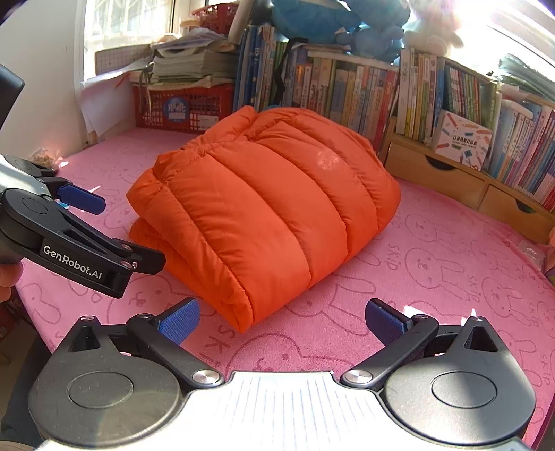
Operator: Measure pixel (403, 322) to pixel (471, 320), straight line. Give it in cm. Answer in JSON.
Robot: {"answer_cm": 3}
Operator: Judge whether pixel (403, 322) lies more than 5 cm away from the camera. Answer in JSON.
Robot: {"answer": true}
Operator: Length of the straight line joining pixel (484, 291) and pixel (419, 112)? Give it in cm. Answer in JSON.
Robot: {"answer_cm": 40}
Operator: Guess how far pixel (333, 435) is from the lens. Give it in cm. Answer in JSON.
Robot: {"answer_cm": 4}
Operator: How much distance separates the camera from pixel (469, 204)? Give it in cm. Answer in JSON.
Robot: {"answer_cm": 45}
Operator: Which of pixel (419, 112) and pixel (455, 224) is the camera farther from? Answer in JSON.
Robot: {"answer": "pixel (419, 112)"}
